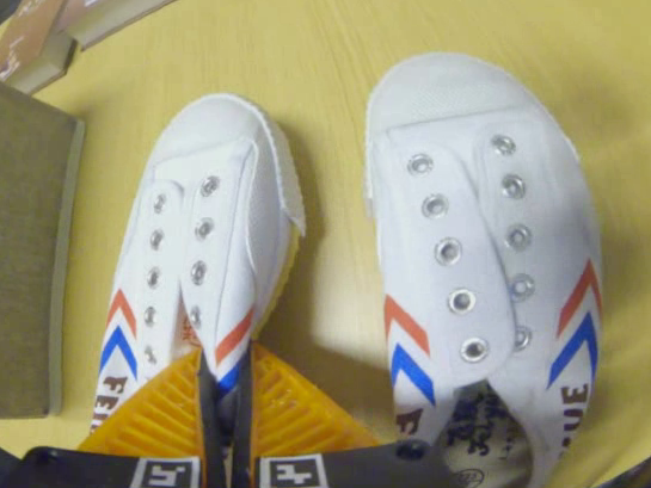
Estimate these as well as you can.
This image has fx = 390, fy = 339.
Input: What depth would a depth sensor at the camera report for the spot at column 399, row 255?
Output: Around 13.7 centimeters
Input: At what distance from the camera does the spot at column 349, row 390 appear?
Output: Around 18.3 centimeters
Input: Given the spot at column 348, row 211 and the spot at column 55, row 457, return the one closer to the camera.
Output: The spot at column 55, row 457
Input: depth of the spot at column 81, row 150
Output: Around 28.0 centimeters
